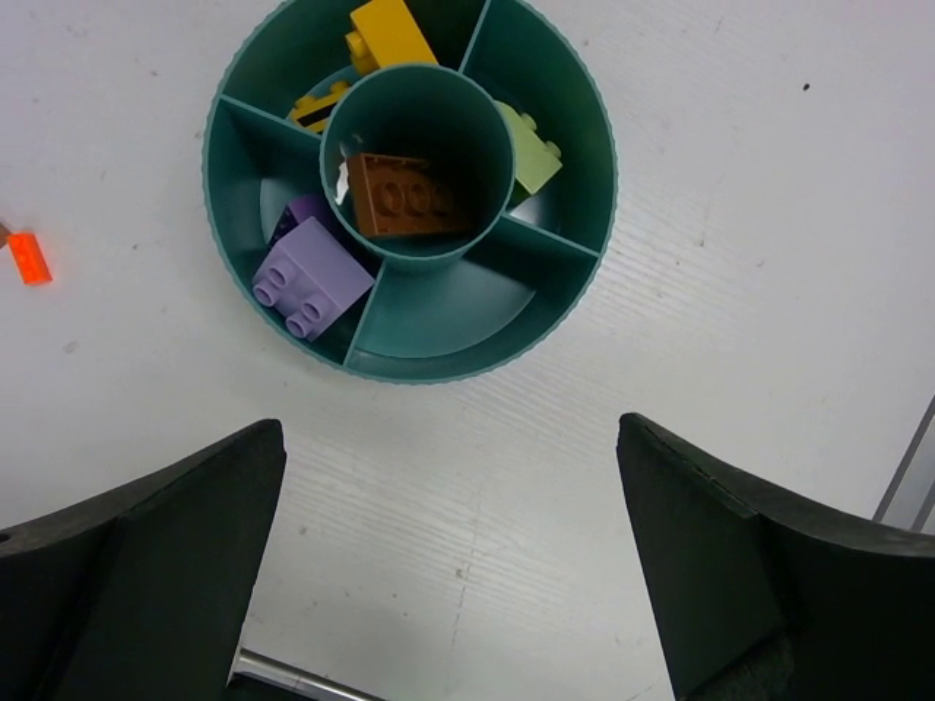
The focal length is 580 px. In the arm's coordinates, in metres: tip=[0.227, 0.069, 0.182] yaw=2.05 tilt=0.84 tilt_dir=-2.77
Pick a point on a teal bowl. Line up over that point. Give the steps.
Teal bowl: at (605, 219)
Where the gripper would land: (425, 377)
Error right in the image ≈ 0.065 m
Error up in the image ≈ 0.067 m
Image right, in the arm's axes = (cos(yaw), sin(yaw)) = (cos(2.05), sin(2.05)) = (-0.461, 0.887)
Image up, in the arm's axes = (-sin(yaw), cos(yaw)) = (-0.887, -0.461)
Move = error right · image right + error up · image up = 0.065 · (-0.461, 0.887) + 0.067 · (-0.887, -0.461) = (-0.089, 0.027) m
New position = tip + move = (0.227, 0.069) + (-0.089, 0.027) = (0.138, 0.096) m
Distance to move = √((-0.089)² + 0.027²) = 0.093 m
Lined up to begin with (within 0.02 m)? 0.093 ≥ 0.02, so no
